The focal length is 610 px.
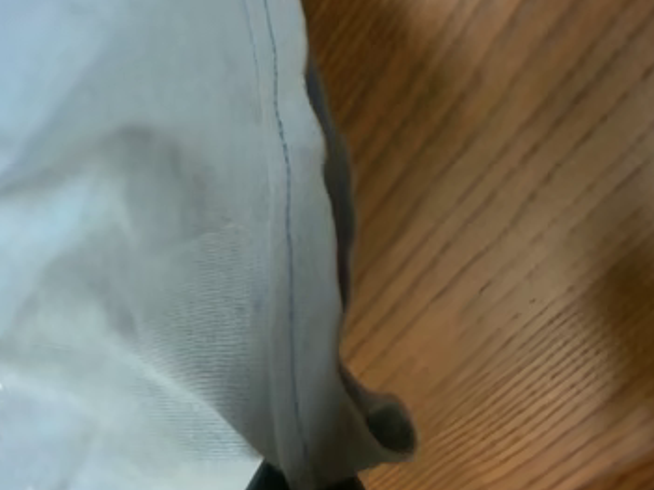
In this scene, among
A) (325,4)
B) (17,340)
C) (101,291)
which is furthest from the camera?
(17,340)

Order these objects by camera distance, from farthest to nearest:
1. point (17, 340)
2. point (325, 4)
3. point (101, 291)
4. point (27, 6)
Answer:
point (17, 340)
point (101, 291)
point (27, 6)
point (325, 4)

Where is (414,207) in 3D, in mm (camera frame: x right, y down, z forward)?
(32, -13, 222)

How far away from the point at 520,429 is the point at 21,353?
0.780 ft

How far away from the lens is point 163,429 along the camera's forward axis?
29.3 centimetres

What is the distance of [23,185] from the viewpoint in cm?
25.0

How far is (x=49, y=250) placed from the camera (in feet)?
0.857

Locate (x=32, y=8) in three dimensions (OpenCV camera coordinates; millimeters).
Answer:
(-107, -86, 217)

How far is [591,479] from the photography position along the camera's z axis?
0.260 m

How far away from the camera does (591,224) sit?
21.1 cm

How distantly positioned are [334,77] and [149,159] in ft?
0.257

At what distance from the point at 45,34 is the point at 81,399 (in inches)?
6.86

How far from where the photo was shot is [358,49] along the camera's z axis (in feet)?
0.658

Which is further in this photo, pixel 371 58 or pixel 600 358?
pixel 600 358

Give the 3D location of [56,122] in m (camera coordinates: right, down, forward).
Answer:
(-0.106, -0.048, 0.234)

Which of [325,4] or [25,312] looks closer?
[325,4]

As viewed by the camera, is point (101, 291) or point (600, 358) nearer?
point (600, 358)

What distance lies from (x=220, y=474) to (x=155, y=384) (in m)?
0.061

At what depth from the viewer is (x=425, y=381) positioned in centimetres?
25.5

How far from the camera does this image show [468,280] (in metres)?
0.230

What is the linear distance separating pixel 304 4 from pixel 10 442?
28.8 cm

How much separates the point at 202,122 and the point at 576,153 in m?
0.129

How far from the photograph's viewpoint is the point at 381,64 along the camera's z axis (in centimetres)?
20.1
